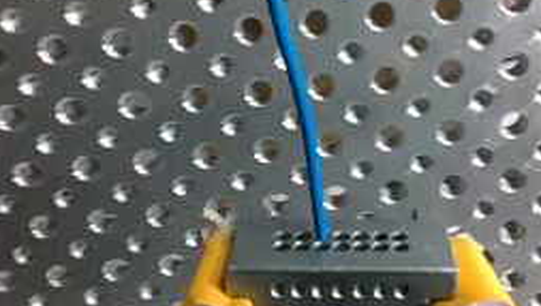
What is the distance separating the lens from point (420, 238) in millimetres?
127

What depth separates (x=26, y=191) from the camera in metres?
0.226

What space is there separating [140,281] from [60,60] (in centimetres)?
8.2

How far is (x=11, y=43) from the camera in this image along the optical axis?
206 mm

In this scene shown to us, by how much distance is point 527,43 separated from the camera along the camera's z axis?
19.2cm

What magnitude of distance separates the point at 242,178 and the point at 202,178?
0.53 inches

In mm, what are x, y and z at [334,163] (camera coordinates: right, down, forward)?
(21, 4, 212)

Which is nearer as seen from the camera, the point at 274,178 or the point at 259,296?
the point at 259,296

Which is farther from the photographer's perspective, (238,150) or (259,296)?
(238,150)

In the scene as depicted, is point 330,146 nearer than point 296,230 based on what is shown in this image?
No

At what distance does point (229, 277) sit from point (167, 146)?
97 millimetres

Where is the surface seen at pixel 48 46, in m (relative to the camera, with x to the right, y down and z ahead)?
(-0.068, -0.033, 0.207)

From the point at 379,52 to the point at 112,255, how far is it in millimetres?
117

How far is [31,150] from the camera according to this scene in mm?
219

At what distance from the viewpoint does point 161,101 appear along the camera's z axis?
0.209 meters

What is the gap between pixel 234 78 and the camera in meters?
0.204

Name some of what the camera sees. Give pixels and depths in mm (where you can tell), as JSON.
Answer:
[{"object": "grey connector", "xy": [338, 257], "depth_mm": 124}, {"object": "cable", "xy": [291, 52]}]

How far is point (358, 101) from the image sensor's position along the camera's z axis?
203 mm
